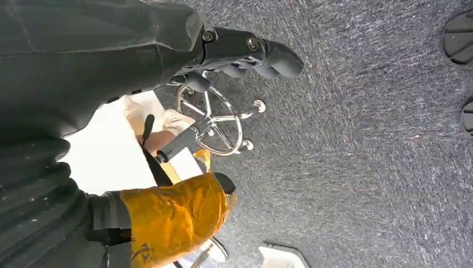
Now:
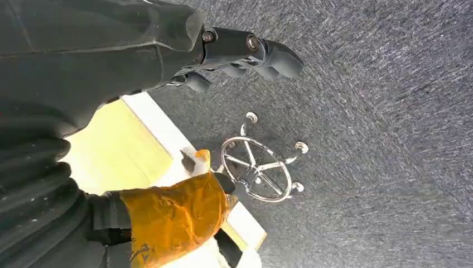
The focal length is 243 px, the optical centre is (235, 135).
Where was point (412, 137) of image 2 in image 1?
[360, 113]
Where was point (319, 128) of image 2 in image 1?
[280, 89]
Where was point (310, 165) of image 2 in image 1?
[264, 125]
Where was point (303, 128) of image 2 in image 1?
[264, 86]
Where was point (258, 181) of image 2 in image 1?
[211, 134]
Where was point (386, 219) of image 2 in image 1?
[319, 186]
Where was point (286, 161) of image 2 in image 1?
[241, 116]
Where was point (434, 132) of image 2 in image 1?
[380, 112]
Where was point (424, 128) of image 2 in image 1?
[372, 107]
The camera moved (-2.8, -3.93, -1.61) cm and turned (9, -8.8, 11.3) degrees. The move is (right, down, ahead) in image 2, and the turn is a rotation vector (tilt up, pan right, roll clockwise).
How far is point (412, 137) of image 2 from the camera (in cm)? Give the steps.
In image 1: (360, 113)
Lens distortion: small
Without the rotation = (360, 113) rotated by (-9, 8.8, -11.3) degrees = (406, 121)
Disparity in y = 121 − 137 = -16 px
Pixels from centre = 121 − 135 = -14 px
Depth = (focal length × move down − pixels from centre × move ahead) ÷ disparity = (243 × (-3.93) − (-14) × (-1.61)) ÷ (-16) = (-954.99 − 22.54) ÷ (-16) = -977.53 ÷ (-16) = 61.1 cm
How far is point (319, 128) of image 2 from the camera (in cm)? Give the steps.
In image 1: (280, 89)
Lens distortion: small
Without the rotation = (280, 89) rotated by (-9, 8.8, -11.3) degrees = (312, 115)
Disparity in y = 115 − 128 = -13 px
Pixels from centre = 115 − 135 = -20 px
Depth = (focal length × move down − pixels from centre × move ahead) ÷ disparity = (243 × (-3.93) − (-20) × (-1.61)) ÷ (-13) = (-954.99 − 32.2) ÷ (-13) = -987.19 ÷ (-13) = 75.9 cm
